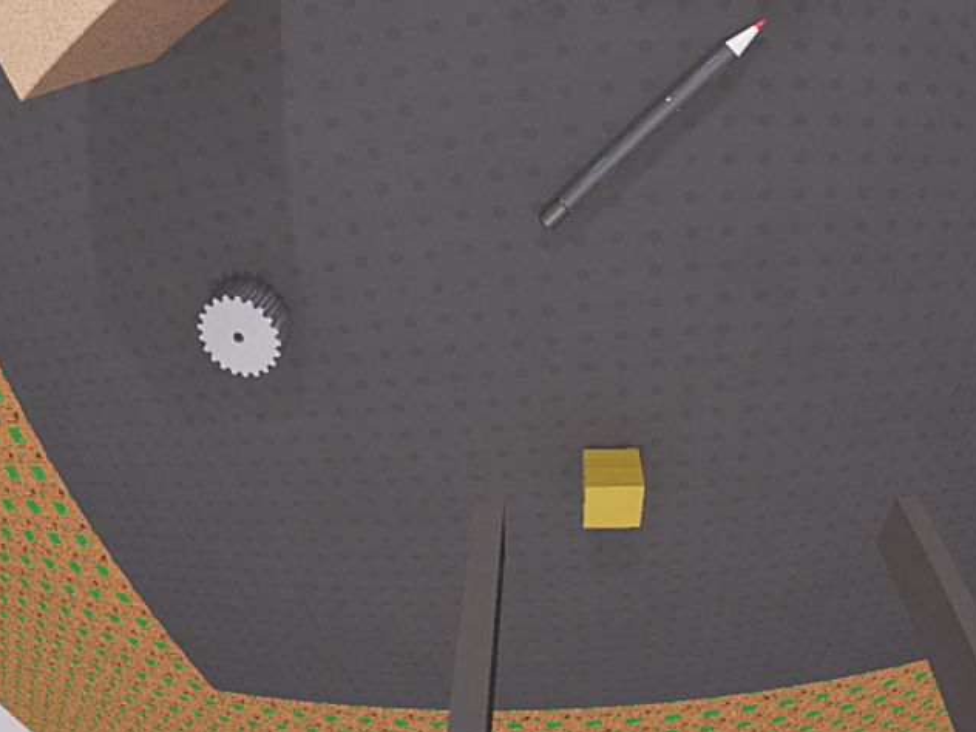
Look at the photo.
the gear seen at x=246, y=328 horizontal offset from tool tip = Left by 18.5 centimeters.
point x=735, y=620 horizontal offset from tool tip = Right by 12.7 centimeters.
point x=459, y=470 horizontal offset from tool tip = Left by 8.1 centimeters.
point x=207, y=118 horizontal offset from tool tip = Left by 19.7 centimeters.
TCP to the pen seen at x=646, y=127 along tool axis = 20.1 centimeters.
